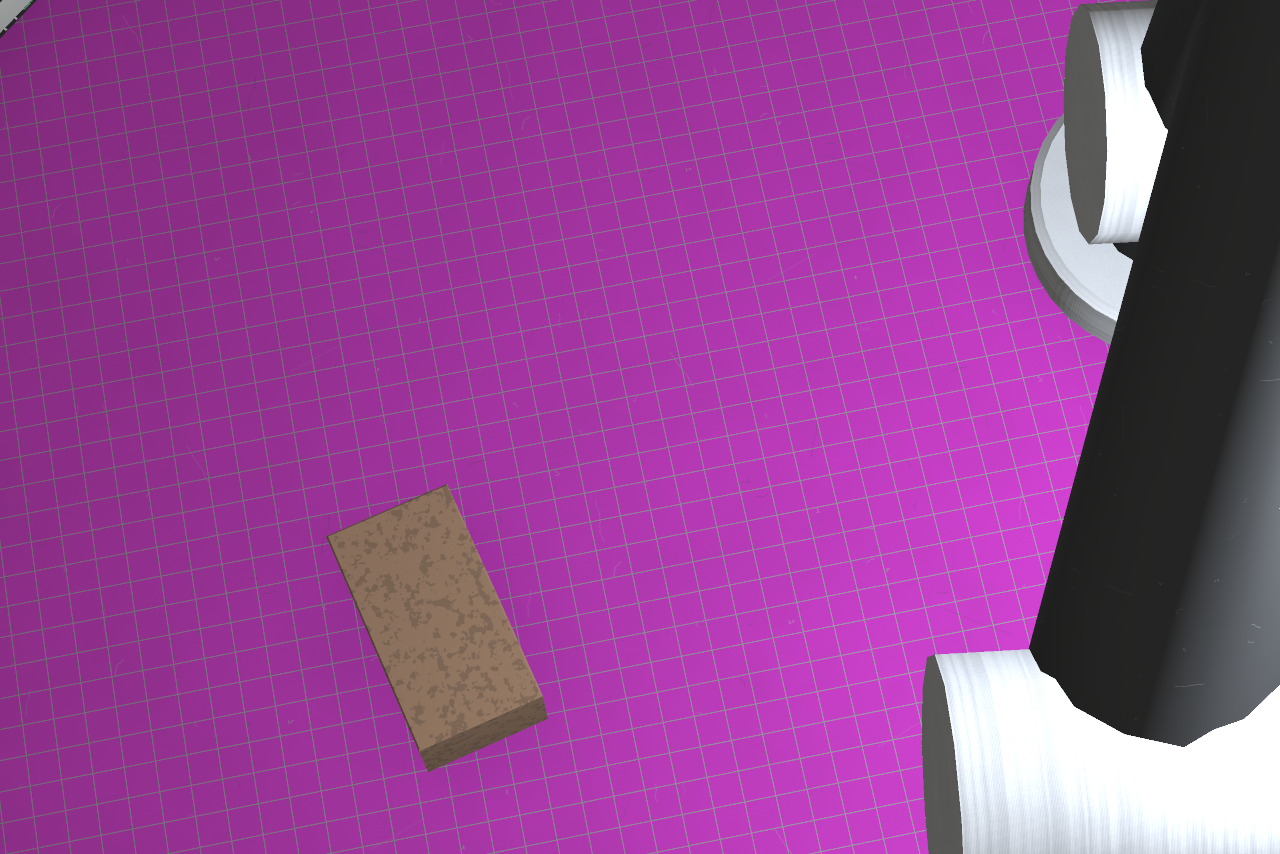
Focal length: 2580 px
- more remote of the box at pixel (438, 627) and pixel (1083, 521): The box at pixel (438, 627).
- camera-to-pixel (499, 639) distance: 109.3 cm.
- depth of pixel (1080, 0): 123.8 cm.
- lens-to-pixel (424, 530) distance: 110.9 cm.
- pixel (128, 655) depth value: 113.9 cm.
